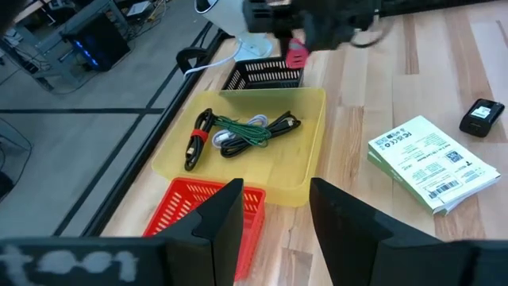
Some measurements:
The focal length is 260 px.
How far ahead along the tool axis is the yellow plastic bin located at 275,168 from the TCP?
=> About 11.0 in
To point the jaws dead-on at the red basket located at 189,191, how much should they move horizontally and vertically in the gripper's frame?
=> 4.5 in left, then 5.8 in down
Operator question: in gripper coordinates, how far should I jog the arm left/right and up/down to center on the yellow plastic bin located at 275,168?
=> 0.8 in right, then 4.7 in down
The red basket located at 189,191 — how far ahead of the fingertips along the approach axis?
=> About 9.8 in
